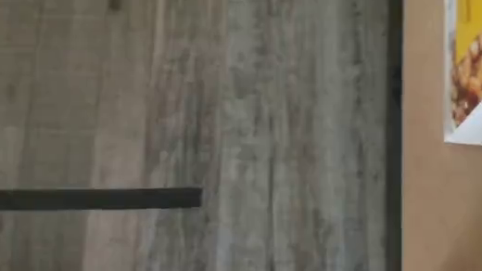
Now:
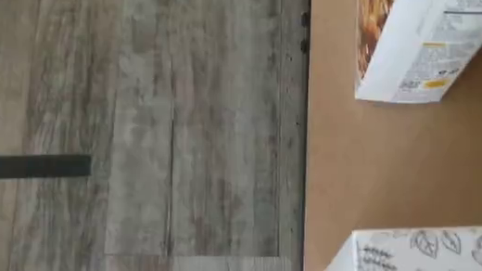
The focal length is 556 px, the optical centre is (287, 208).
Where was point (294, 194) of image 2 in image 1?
[380, 223]
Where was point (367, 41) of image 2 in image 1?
[466, 97]
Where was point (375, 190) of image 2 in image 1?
[465, 223]
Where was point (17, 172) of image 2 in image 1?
[138, 203]
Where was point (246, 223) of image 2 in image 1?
[338, 248]
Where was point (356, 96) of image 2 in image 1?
[445, 140]
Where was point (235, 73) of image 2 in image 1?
[326, 115]
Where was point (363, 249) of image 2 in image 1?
out of view
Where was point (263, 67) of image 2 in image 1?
[350, 109]
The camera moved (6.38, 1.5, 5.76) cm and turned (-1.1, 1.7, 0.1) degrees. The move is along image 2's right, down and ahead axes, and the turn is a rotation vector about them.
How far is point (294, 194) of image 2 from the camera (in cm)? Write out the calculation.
In image 1: (380, 223)
Lens distortion: small
Without the rotation = (380, 223) rotated by (1.1, -1.7, -0.1) degrees = (363, 212)
Shift in x = 363 - 294 = 69 px
Pixels from centre = 363 - 287 = 76 px
Depth = (focal length × move right - pixels from centre × move ahead) / shift = (556 × 6.38 - 76 × 5.76) / 69 = (3547.28 - 437.76) / 69 = 3109.52 / 69 = 45.1 cm
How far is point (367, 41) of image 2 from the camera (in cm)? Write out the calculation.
In image 1: (466, 97)
Lens distortion: small
Without the rotation = (466, 97) rotated by (1.1, -1.7, -0.1) degrees = (448, 87)
Shift in x = 448 - 367 = 81 px
Pixels from centre = 448 - 287 = 161 px
Depth = (focal length × move right - pixels from centre × move ahead) / shift = (556 × 6.38 - 161 × 5.76) / 81 = (3547.28 - 927.36) / 81 = 2619.92 / 81 = 32.3 cm
